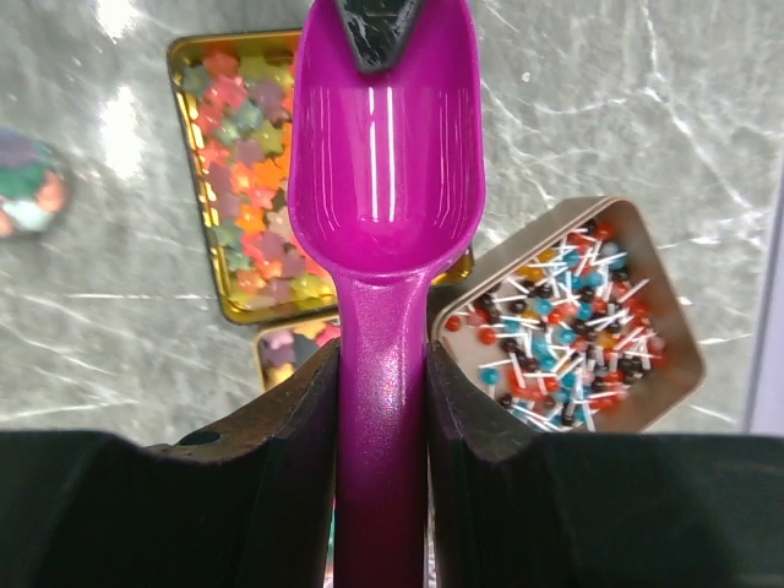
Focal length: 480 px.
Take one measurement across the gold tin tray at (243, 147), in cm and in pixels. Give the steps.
True size ≈ 17.7 cm
Opposite edges: (232, 34), (271, 324)
Size in pixels = sqrt((271 - 232)^2 + (324 - 34)^2) = 293 px
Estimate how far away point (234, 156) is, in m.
0.32
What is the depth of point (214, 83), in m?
0.31
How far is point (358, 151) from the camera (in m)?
0.17
